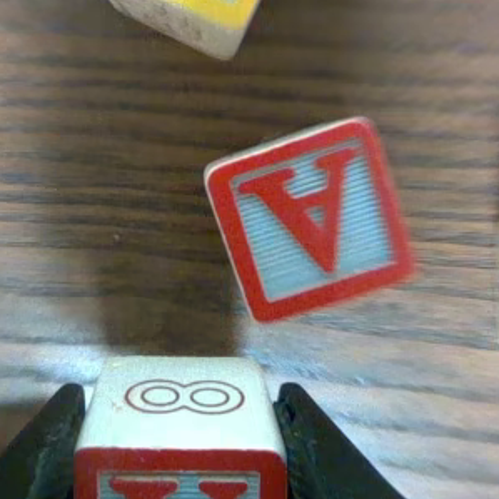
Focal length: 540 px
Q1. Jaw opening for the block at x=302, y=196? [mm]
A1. That'd be about 29 mm.

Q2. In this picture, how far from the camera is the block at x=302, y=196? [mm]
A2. The block at x=302, y=196 sits about 90 mm away.

